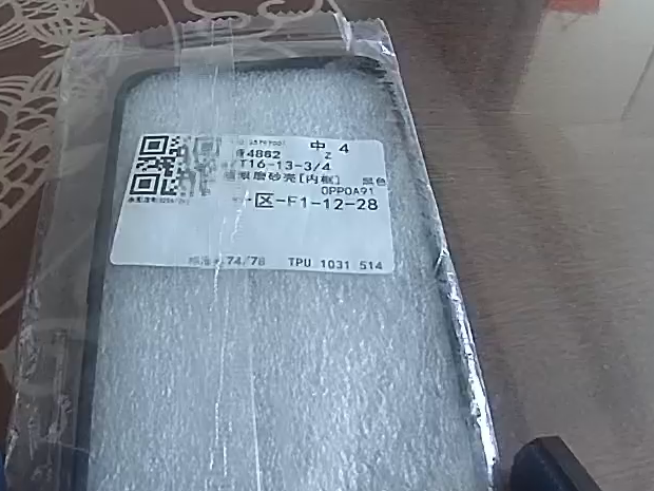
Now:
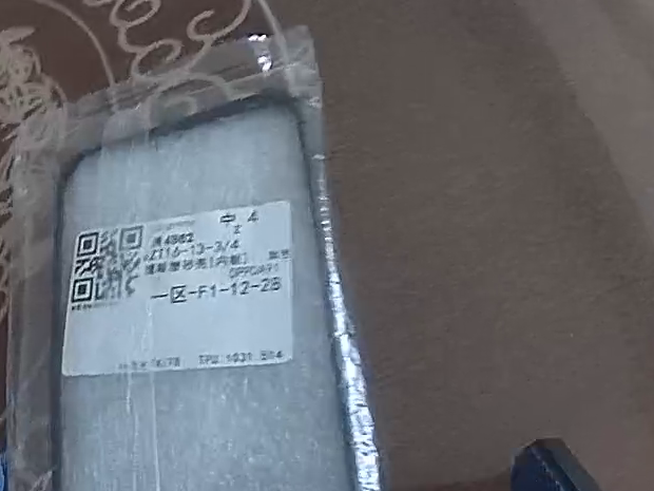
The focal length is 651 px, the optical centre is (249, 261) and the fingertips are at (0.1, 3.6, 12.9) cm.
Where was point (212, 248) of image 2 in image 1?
[301, 166]
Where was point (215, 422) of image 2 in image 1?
[305, 325]
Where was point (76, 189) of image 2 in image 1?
[139, 100]
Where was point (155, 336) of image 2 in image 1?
[235, 234]
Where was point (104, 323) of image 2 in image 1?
[171, 217]
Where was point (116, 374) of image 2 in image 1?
[182, 267]
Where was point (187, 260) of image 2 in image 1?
[273, 172]
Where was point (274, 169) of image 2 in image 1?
[364, 115]
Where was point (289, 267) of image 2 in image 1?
[386, 193]
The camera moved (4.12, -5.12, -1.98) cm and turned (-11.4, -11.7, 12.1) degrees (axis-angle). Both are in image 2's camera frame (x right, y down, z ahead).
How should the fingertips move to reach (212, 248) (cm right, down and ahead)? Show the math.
Match in image 1: (301, 166)
Lens distortion: small
Corrected for the turn = (301, 166) rotated by (11.4, 11.7, -12.1) degrees = (407, -2)
Disparity in y = -2 − 248 = -250 px
Pixels from centre = -2 − 261 = -263 px
Depth = (focal length × move down − pixels from centre × move ahead) / disparity = (651 × (-5.12) − (-263) × (-1.98)) / (-250) = (-3333.12 − 520.74) / (-250) = -3853.86 / (-250) = 15.4 cm
Right of the camera = (x − centre x) × depth / focal length = (212 − 249) × 15.4 / 651 = -0.9 cm
Down from the camera = (y − centre y) × depth / focal length = (248 − 261) × 15.4 / 651 = -0.3 cm
From the fingertips = (right, down, depth) − fingertips = (-0.9, -0.3, 15.4) − (0.1, 3.6, 12.9) = (-1.0, -3.9, 2.5) cm
Between the fingers? no
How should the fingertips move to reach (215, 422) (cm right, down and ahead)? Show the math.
Match in image 1: (305, 325)
Lens distortion: small
Corrected for the turn = (305, 325) rotated by (11.4, 11.7, -12.1) degrees = (442, 167)
Disparity in y = 167 − 422 = -255 px
Pixels from centre = 167 − 261 = -94 px
Depth = (focal length × move down − pixels from centre × move ahead) / disparity = (651 × (-5.12) − (-94) × (-1.98)) / (-255) = (-3333.12 − 186.12) / (-255) = -3519.24 / (-255) = 13.8 cm
Right of the camera = (x − centre x) × depth / focal length = (215 − 249) × 13.8 / 651 = -0.7 cm
Down from the camera = (y − centre y) × depth / focal length = (422 − 261) × 13.8 / 651 = 3.4 cm
From the fingertips = (right, down, depth) − fingertips = (-0.7, 3.4, 13.8) − (0.1, 3.6, 12.9) = (-0.8, -0.2, 0.9) cm
Between the fingers? maybe
